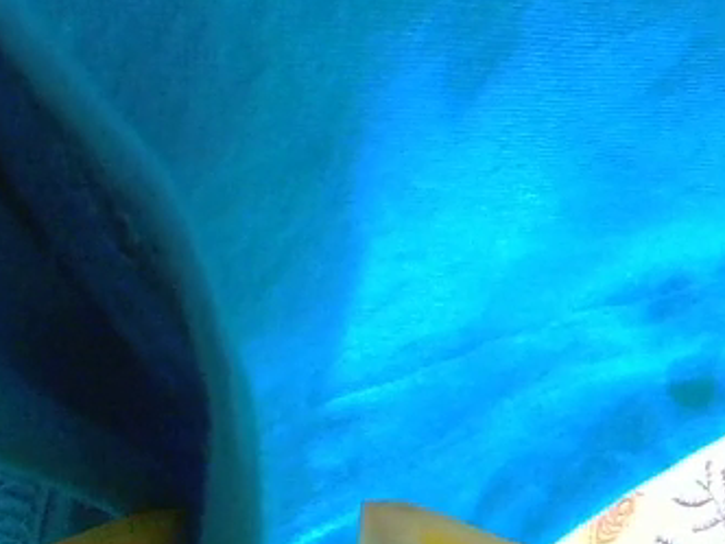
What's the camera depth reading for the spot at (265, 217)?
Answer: That's 10.1 cm.
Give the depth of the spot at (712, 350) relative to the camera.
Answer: About 20.0 cm from the camera.
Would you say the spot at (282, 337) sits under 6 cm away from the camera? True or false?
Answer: False
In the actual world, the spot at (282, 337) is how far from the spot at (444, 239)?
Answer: I get 2.7 cm.
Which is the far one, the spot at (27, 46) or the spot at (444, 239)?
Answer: That's the spot at (444, 239).
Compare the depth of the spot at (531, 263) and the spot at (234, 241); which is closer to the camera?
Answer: The closer one is the spot at (234, 241).
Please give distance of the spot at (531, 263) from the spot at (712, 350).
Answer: It comes to 8.0 cm.
